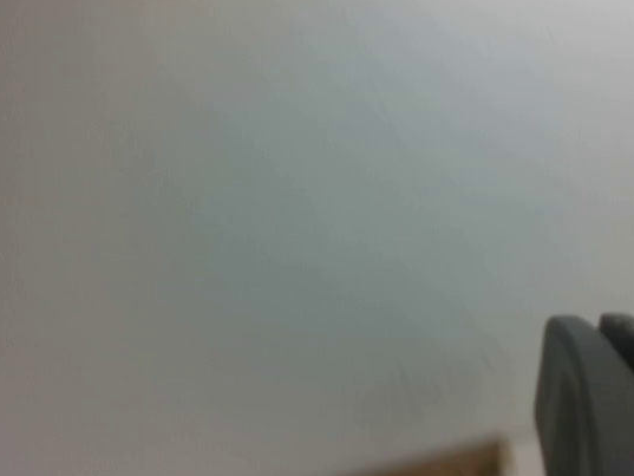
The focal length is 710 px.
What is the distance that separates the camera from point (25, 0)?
1.941 feet

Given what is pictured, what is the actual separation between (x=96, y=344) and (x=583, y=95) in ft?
1.63

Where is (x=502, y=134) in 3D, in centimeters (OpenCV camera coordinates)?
(16.4, -9.2, 63.0)

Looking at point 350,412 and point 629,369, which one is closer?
point 629,369

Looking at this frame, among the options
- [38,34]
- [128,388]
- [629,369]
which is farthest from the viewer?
[128,388]

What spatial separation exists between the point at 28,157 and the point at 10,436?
277 millimetres

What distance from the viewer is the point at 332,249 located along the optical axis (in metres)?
0.66

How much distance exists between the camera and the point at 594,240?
26.01 inches

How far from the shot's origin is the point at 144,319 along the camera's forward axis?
66.6 cm

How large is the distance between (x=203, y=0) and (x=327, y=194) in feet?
0.64

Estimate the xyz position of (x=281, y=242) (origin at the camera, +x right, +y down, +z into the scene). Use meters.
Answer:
(-0.033, 0.004, 0.651)

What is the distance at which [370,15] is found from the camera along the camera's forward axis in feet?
1.97

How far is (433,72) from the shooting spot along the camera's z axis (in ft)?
2.01

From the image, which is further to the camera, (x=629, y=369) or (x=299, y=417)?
(x=299, y=417)

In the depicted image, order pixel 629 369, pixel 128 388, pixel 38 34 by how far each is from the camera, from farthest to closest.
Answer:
pixel 128 388, pixel 38 34, pixel 629 369

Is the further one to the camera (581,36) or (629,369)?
(581,36)

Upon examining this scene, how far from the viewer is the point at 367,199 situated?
643mm

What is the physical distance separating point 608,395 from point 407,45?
0.55 metres

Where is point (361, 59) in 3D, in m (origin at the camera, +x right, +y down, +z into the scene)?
(0.038, -0.153, 0.609)

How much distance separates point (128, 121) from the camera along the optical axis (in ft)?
2.02

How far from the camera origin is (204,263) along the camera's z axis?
65.4cm

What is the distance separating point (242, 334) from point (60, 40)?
0.30 metres

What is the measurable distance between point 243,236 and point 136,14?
0.21 metres
